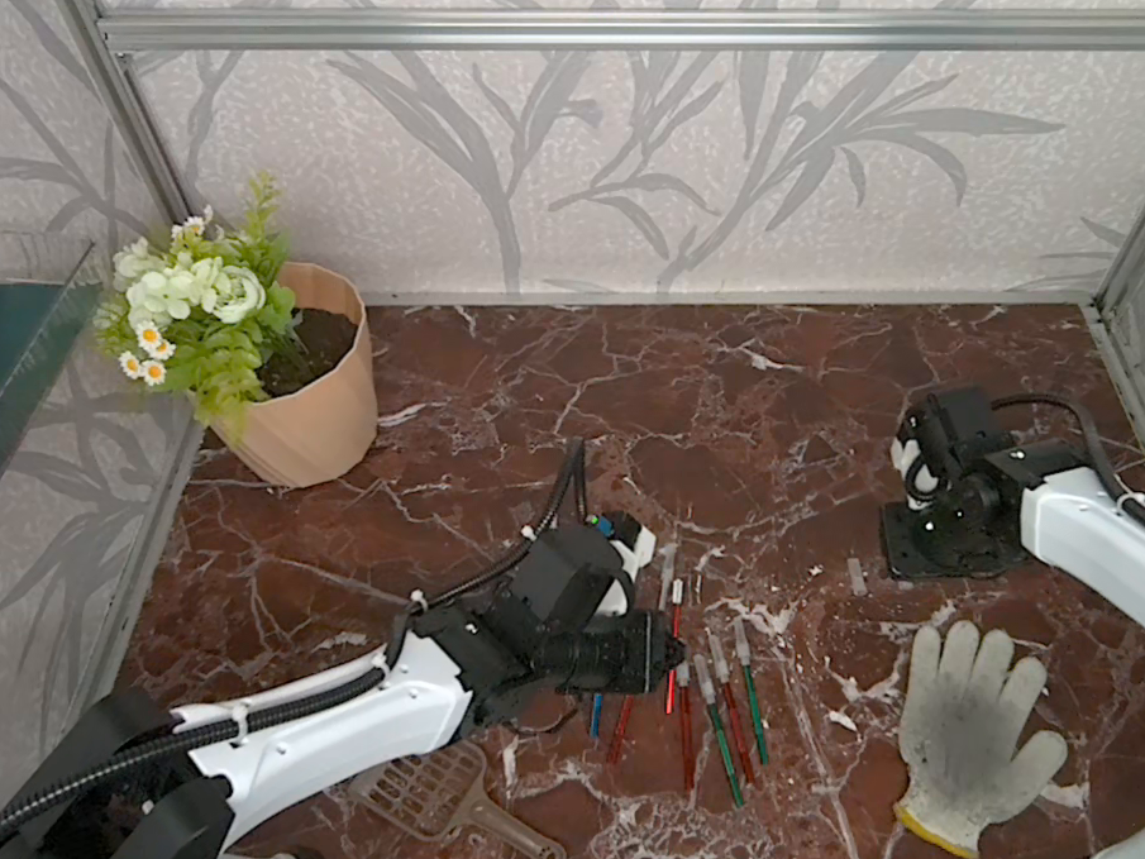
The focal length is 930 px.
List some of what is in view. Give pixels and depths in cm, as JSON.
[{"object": "artificial white flower plant", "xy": [201, 309], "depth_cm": 80.4}, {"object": "terracotta flower pot", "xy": [315, 420], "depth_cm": 91.8}]
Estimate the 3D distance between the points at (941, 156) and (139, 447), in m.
1.005
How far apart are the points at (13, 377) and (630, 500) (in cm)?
59.4
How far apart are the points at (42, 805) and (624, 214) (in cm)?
89.7
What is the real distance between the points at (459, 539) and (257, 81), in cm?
54.9
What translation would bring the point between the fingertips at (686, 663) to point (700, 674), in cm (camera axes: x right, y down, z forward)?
1.9, 3.5, 7.9
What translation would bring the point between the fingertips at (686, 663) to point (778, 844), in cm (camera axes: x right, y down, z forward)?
8.0, 15.4, -1.2
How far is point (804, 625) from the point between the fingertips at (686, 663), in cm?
17.5
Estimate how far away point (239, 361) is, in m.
0.816
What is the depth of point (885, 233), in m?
1.199
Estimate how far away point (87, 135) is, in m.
0.981
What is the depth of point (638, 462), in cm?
107.4
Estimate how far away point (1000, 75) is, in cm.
103.6
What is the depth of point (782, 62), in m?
1.019
